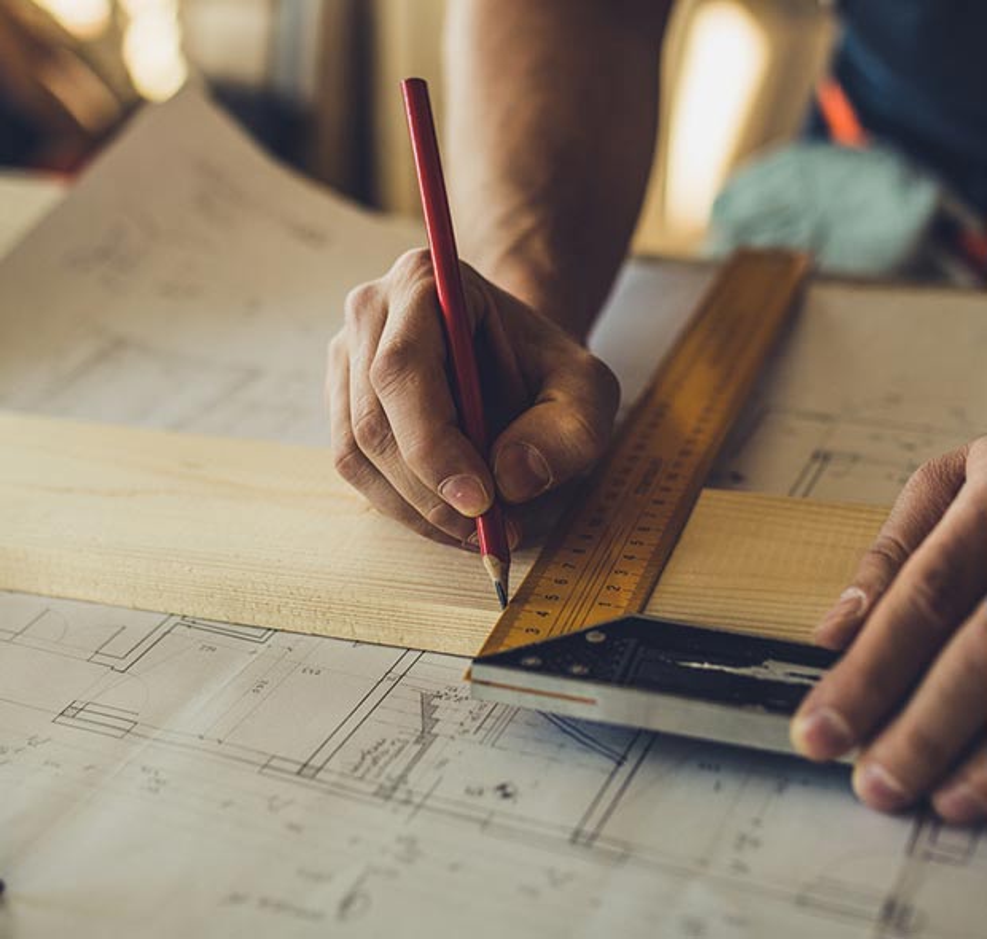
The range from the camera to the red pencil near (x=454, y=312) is 55.8 centimetres.
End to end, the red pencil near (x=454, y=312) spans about 16.5 centimetres.
